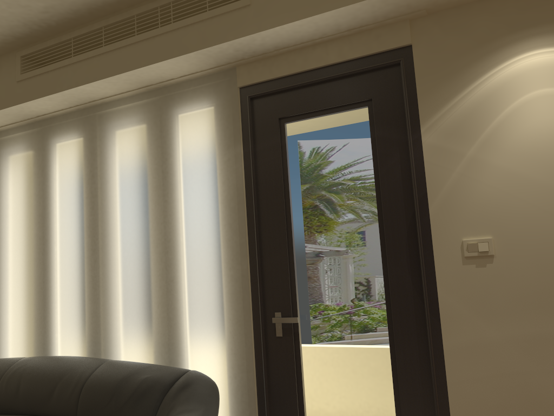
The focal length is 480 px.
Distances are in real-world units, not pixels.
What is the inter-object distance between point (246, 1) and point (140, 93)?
104cm

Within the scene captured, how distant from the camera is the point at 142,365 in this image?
106 inches

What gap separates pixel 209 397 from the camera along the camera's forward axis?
2.45m

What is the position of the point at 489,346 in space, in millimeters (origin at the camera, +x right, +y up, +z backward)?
(960, -627, -2169)

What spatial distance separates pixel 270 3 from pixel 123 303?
2018mm

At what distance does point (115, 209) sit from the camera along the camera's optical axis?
3.19 metres

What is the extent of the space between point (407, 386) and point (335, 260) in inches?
28.0

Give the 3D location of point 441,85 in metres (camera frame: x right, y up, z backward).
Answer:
(0.81, 0.60, -2.36)

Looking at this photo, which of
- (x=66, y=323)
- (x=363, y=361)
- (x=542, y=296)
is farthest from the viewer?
(x=66, y=323)

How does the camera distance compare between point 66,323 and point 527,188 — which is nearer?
point 527,188

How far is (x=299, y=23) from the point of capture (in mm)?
2411

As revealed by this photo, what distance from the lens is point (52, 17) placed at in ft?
9.68

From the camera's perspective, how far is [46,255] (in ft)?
11.3

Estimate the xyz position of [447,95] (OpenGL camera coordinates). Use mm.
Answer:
(829, 550, -2338)

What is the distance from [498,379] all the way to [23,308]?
10.3 feet

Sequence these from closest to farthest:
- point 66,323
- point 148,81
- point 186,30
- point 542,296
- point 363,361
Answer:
point 542,296
point 363,361
point 186,30
point 148,81
point 66,323

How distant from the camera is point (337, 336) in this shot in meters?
2.54

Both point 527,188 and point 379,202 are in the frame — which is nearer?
point 527,188

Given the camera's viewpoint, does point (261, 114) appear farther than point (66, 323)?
No

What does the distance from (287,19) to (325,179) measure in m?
0.85

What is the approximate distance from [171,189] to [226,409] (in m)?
1.34

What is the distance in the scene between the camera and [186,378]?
254 cm

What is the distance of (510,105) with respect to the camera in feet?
7.25
